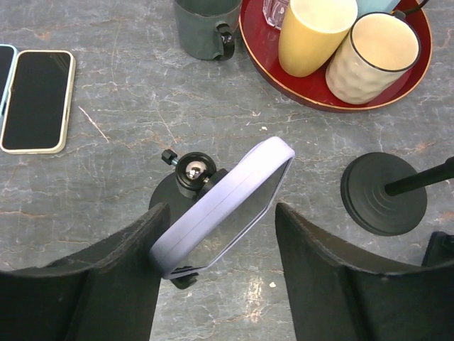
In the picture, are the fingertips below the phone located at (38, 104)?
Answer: yes
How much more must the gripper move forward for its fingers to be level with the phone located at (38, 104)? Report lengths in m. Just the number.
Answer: 0.221
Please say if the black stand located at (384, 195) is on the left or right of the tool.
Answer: right
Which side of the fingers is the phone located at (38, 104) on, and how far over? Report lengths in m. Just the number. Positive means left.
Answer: 0.242
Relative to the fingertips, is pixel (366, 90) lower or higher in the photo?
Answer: higher
